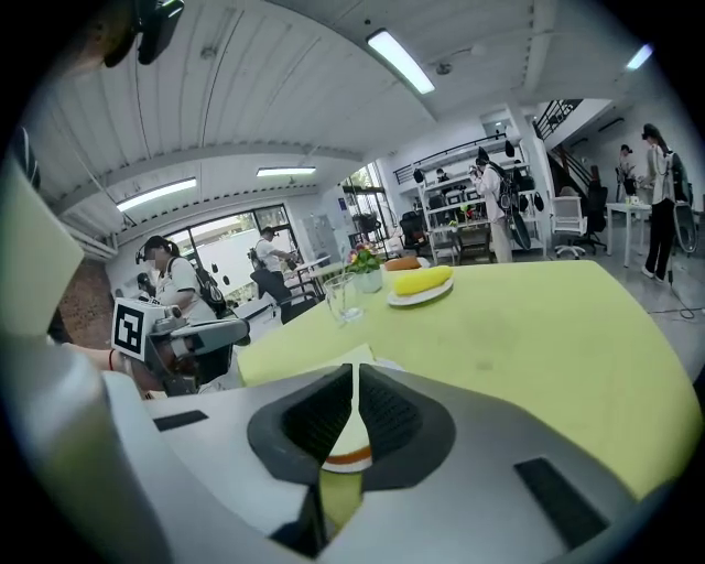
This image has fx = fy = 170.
Is the spot at <470, 224> nearer to the camera than the spot at <251, 312>, or the other way round? spot at <470, 224>
Is the spot at <391, 177> nearer to the camera than the spot at <225, 179>, or the other way round? spot at <225, 179>
Is the spot at <496, 367> nearer to the camera than the spot at <453, 258>, or the other way round? spot at <496, 367>
what is distance of the spot at <279, 139> to the camera
In m, please. Leave out the unit. 2.06
If you stretched a string from the spot at <279, 139> straight to the spot at <391, 177>, how long would it be, in m? Leave out the unit. 4.83
Give the 3D distance separating the spot at <496, 367> and the spot at <453, 258>. In m, please. Leave out the unit. 2.99
